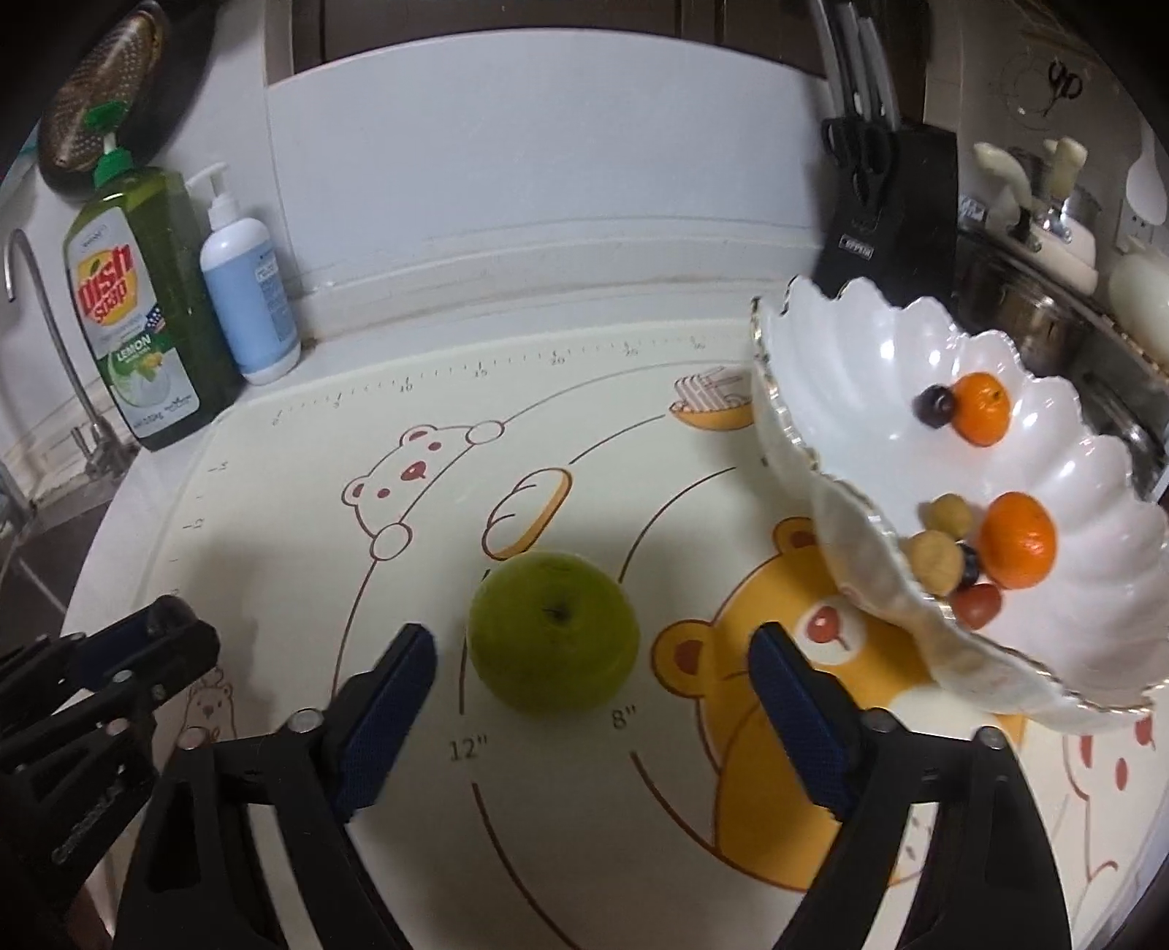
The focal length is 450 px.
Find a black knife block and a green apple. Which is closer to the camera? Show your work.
Black knife block: at (903, 245), depth ≈ 29.0 cm
Green apple: at (554, 638), depth ≈ 10.7 cm
Compare the depths: 10.7 < 29.0
Closer: green apple
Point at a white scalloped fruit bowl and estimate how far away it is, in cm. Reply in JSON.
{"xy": [846, 397], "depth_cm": 22.8}
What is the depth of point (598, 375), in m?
0.265
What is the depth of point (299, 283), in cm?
29.8
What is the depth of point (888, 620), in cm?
11.3
